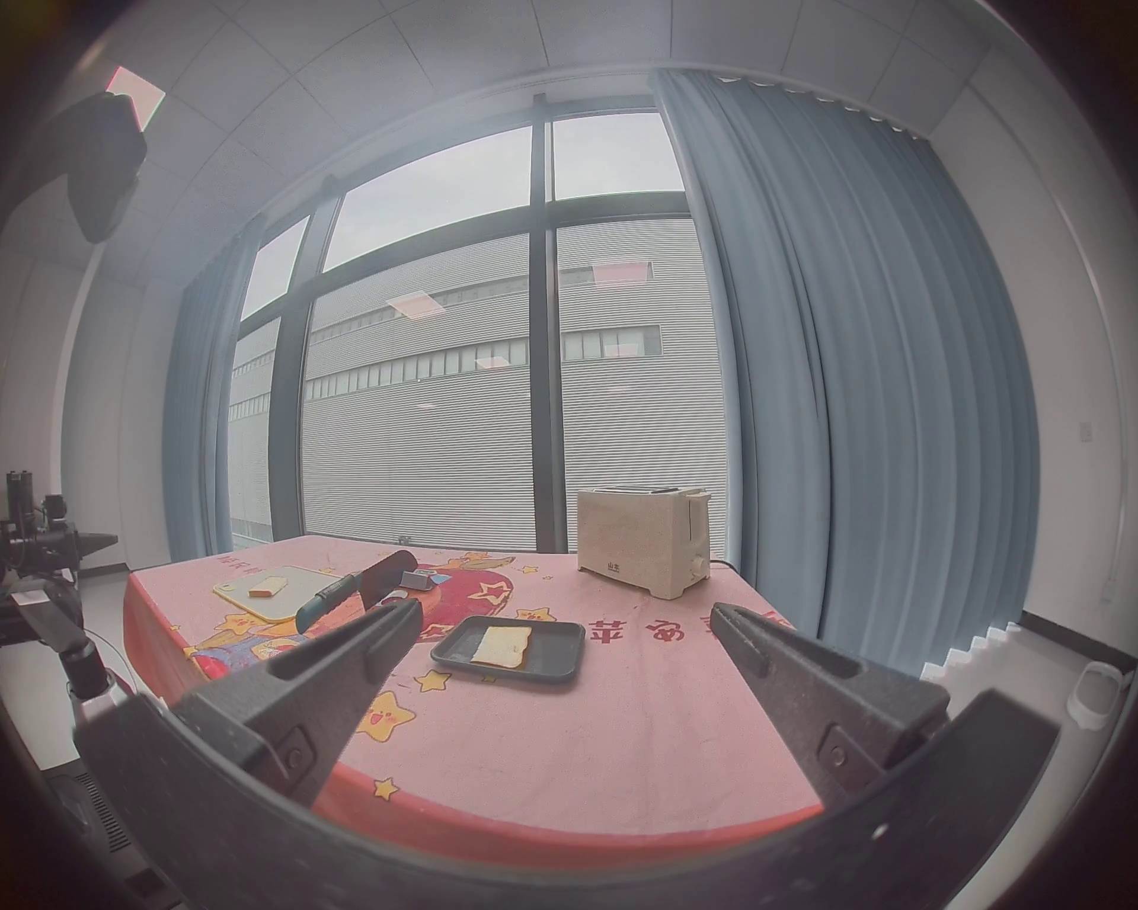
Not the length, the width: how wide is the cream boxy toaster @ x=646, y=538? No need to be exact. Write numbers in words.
one hundred fifty-nine millimetres
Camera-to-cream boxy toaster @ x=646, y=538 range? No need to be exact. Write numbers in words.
four hundred sixty-two millimetres
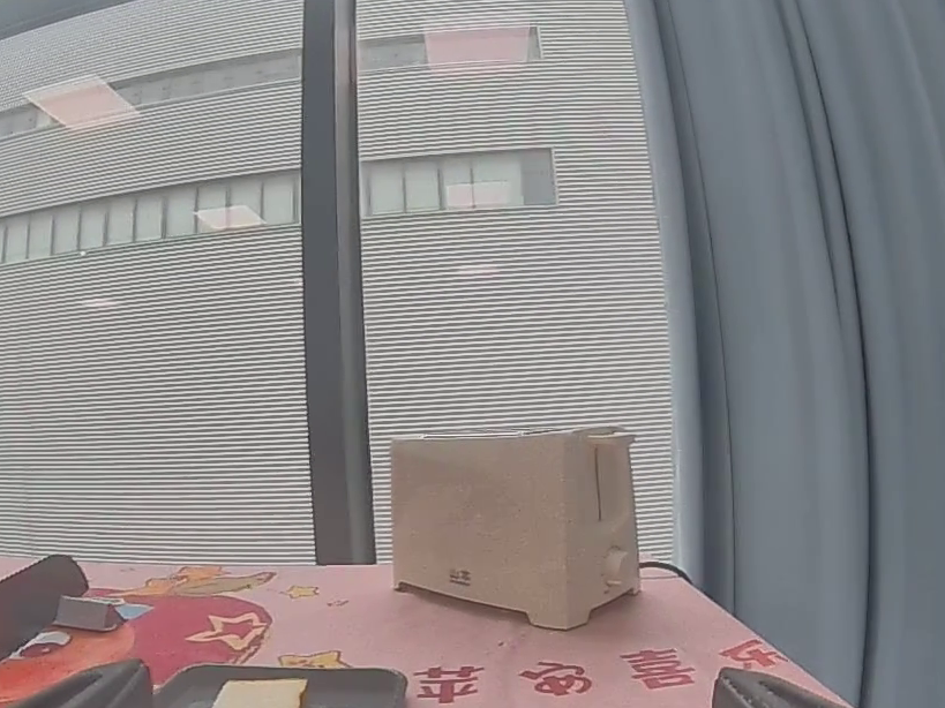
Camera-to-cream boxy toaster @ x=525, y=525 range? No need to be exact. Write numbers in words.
four hundred ninety-two millimetres
